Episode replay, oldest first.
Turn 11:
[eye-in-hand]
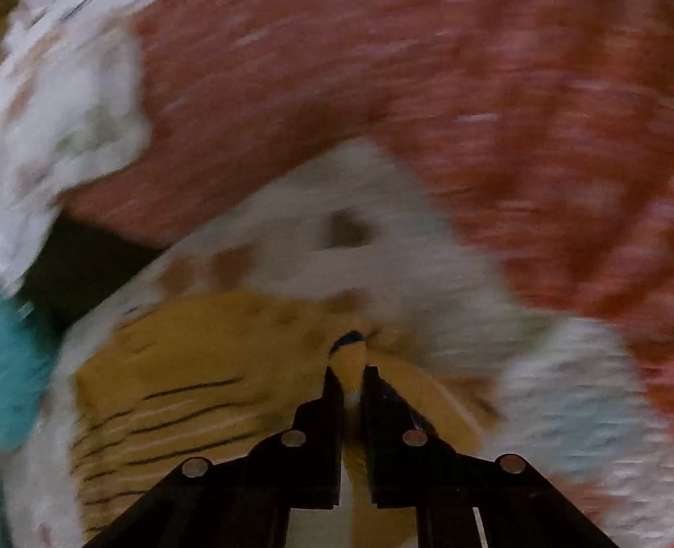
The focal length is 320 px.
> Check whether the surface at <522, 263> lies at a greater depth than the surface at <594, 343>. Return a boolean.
True
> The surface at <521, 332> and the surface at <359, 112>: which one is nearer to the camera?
surface at <521, 332>
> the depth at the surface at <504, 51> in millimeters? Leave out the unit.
246
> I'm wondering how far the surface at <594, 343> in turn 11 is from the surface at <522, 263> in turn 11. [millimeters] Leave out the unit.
114
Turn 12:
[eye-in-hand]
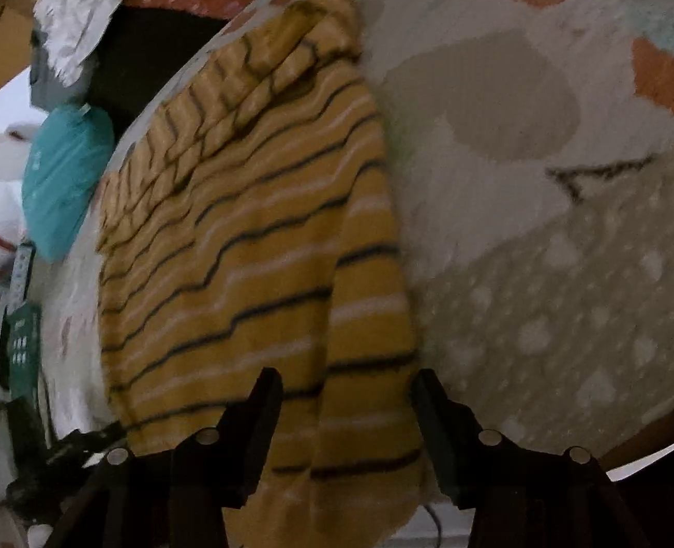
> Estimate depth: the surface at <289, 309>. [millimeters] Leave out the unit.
155
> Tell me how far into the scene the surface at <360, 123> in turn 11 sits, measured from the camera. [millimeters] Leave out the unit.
449
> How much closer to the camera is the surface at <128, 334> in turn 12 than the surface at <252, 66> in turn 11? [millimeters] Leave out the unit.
72
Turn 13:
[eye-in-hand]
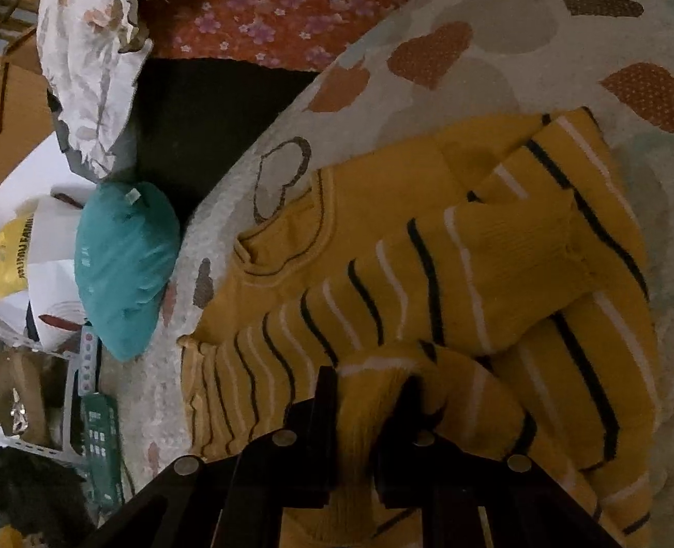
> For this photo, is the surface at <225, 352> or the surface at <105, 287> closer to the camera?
surface at <225, 352>
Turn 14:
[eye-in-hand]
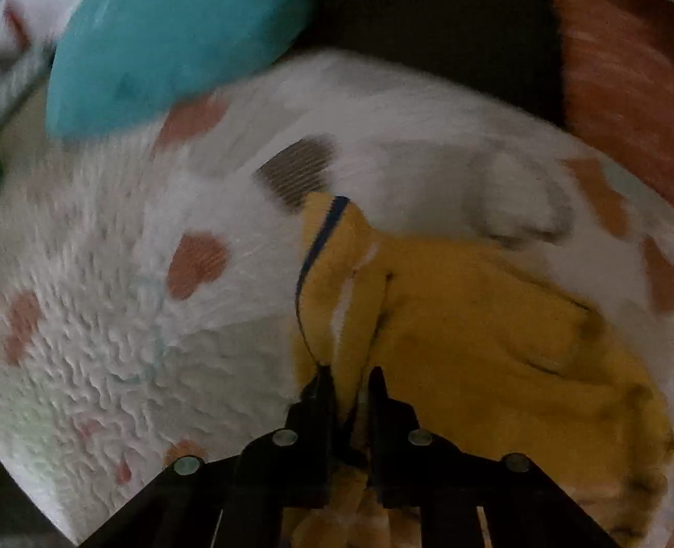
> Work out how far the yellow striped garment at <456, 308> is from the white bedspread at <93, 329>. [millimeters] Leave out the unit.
286
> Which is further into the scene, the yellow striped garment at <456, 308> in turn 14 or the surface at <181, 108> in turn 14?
surface at <181, 108> in turn 14
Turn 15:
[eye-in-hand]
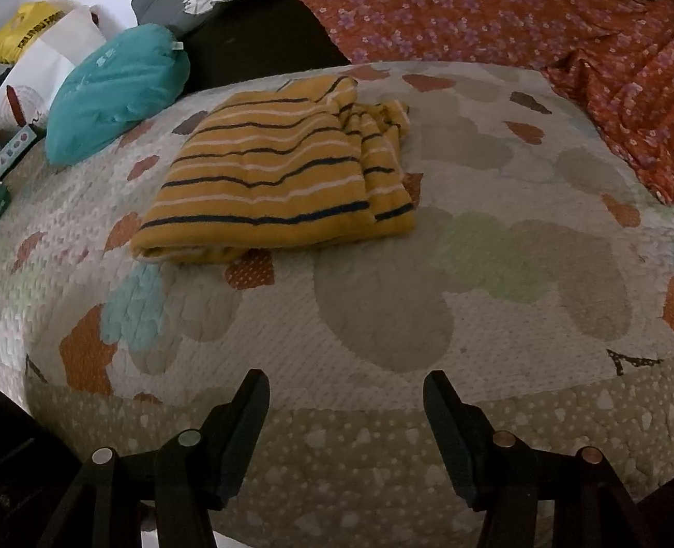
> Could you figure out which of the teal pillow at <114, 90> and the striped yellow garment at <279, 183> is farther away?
teal pillow
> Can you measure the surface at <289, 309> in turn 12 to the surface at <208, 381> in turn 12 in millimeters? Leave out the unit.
80
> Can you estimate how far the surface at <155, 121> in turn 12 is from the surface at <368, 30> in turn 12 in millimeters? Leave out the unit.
252
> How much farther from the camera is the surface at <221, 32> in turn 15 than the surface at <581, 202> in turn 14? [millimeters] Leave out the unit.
271
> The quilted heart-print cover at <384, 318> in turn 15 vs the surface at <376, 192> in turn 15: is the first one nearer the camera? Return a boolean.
True
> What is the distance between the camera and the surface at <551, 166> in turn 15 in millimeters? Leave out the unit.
292
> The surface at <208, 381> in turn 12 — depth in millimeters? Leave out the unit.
180
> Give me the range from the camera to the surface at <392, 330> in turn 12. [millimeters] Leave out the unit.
121
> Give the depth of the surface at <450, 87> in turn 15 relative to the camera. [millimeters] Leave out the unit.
423
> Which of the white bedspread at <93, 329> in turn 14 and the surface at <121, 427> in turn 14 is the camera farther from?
white bedspread at <93, 329> in turn 14
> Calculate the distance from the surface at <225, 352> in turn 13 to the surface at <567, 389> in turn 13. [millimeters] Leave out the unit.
245
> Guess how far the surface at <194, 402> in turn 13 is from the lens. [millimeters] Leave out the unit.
288
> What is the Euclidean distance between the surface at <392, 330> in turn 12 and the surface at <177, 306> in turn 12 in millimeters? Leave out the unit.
165
